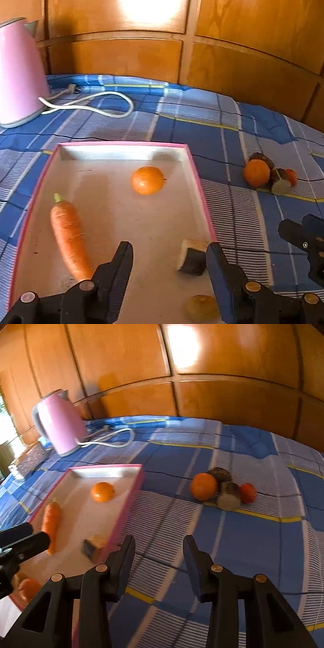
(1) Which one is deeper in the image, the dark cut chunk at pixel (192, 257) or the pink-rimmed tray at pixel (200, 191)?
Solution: the pink-rimmed tray
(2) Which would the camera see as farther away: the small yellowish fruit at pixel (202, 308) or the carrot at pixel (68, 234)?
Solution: the carrot
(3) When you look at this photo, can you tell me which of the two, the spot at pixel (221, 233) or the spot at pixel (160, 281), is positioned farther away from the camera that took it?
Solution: the spot at pixel (221, 233)
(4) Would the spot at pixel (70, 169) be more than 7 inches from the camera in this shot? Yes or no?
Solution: yes
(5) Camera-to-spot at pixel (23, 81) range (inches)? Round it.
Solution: 13 inches
